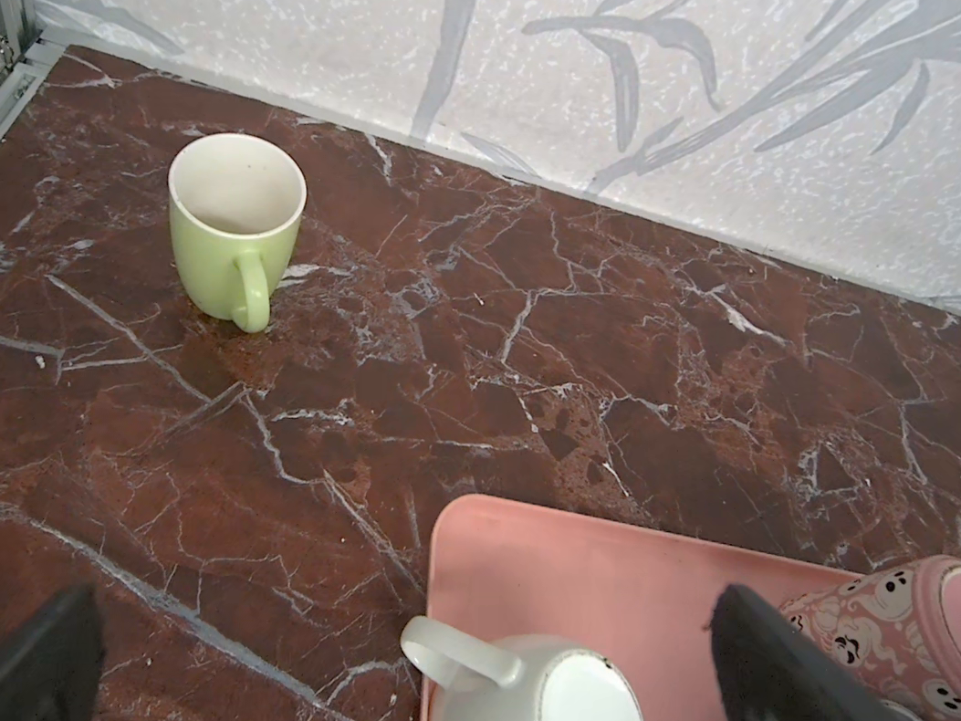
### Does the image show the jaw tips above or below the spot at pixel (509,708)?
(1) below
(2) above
(2) above

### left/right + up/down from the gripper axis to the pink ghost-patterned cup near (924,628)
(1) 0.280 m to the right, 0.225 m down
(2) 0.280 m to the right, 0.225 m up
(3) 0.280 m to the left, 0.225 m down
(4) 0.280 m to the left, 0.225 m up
(1) 0.280 m to the right, 0.225 m down

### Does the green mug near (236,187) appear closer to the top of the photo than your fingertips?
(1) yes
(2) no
(1) yes

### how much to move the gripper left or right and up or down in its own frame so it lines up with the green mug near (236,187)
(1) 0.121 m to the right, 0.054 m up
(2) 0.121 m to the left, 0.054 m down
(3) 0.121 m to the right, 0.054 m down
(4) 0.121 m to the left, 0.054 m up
(2) 0.121 m to the left, 0.054 m down

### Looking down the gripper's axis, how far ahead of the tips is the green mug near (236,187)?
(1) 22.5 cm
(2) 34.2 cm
(2) 34.2 cm

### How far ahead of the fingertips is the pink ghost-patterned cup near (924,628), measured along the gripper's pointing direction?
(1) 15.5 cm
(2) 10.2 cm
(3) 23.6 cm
(1) 15.5 cm

